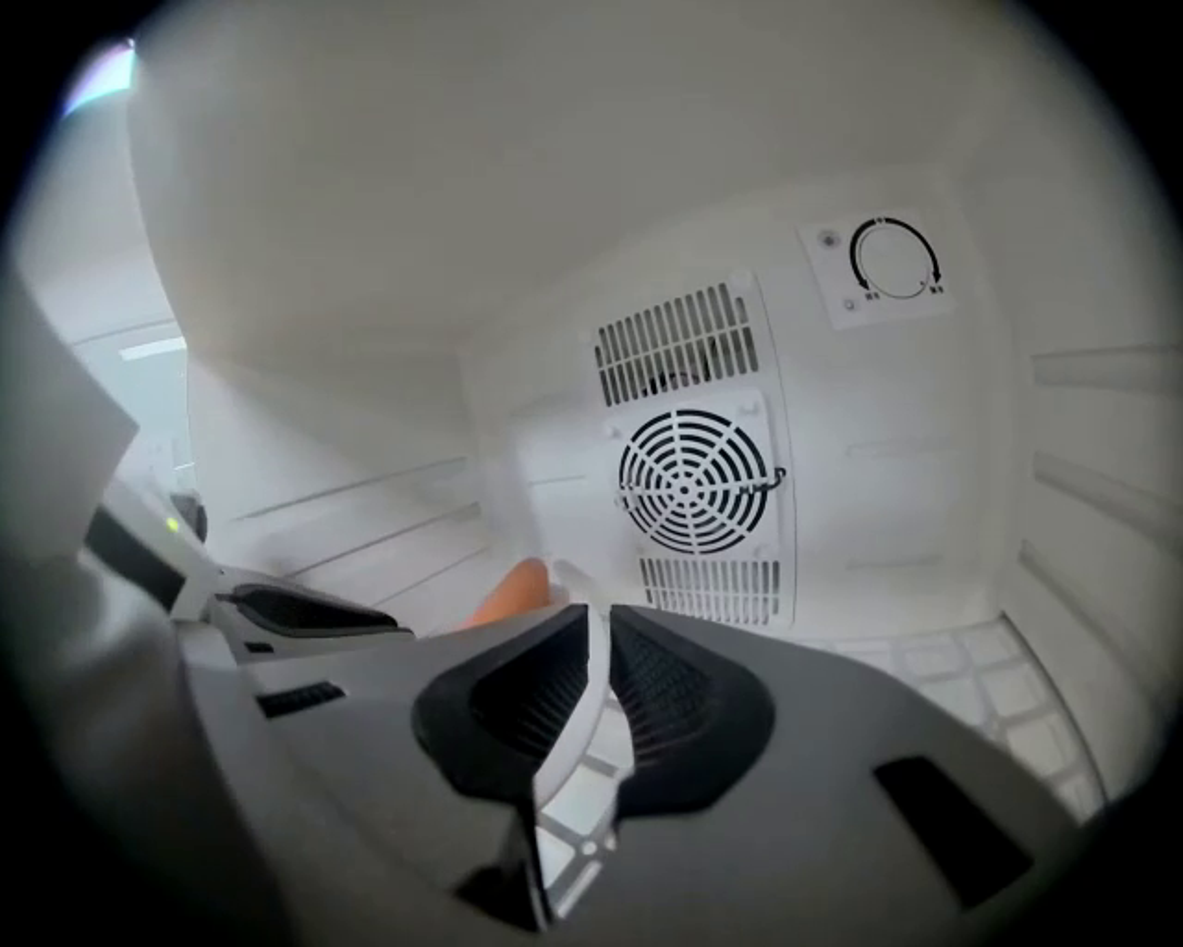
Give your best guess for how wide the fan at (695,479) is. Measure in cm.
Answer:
It's about 8.1 cm across.
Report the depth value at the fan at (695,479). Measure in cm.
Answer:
Depth: 13.8 cm.
